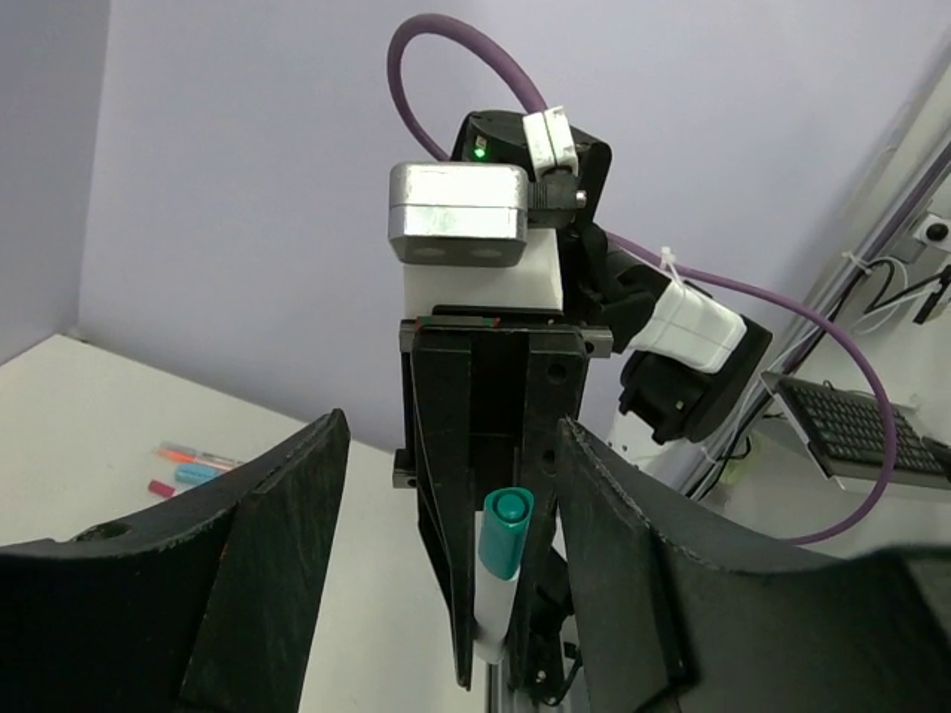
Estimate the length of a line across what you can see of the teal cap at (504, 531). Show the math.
True size ≈ 1.1 cm
Endpoints: (481, 528), (525, 535)
Apparent size = √((525 - 481)² + (535 - 528)²) = 45 px
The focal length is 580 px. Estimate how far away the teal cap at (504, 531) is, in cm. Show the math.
Depth = focal length · true size / apparent size = 580 · 1.1 / 45 = 14.2 cm
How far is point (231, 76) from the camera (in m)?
0.739
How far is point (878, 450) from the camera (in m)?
0.788
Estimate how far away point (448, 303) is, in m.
0.217
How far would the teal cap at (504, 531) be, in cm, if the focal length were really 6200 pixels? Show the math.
Depth = focal length · true size / apparent size = 6200 · 1.1 / 45 = 151.6 cm
